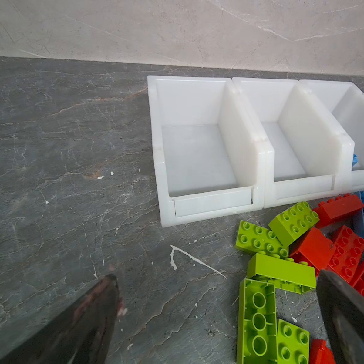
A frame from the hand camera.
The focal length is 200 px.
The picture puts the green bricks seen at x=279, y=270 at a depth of 8 inches.
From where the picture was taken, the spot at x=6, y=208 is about 11 inches away.
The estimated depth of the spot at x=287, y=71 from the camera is 20 inches.
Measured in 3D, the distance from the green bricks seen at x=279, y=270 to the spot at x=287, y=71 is 21 inches.
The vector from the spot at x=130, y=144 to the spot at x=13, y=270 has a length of 7 inches.
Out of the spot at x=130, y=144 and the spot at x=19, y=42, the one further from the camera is the spot at x=19, y=42.
